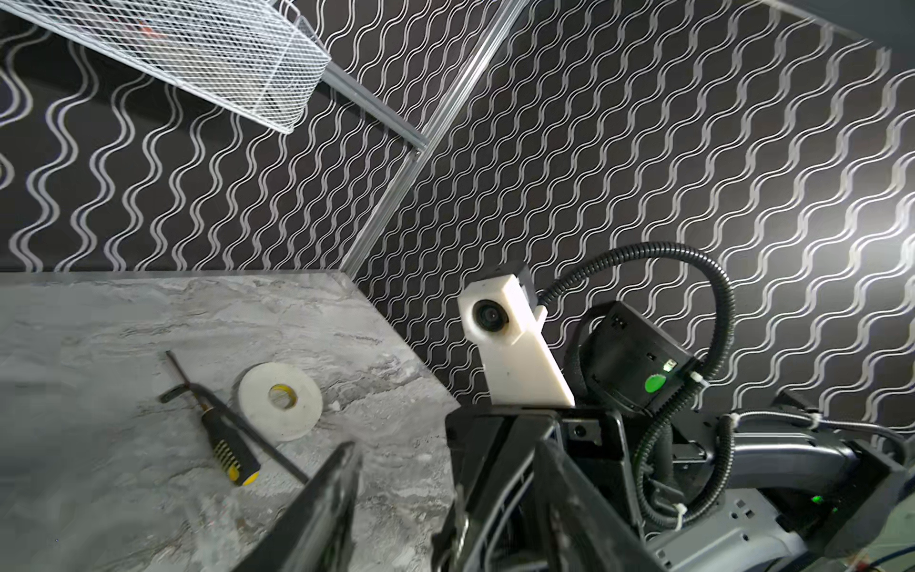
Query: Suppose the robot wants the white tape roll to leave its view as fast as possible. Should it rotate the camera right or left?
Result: Right.
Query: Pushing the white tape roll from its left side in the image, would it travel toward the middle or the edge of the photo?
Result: The middle.
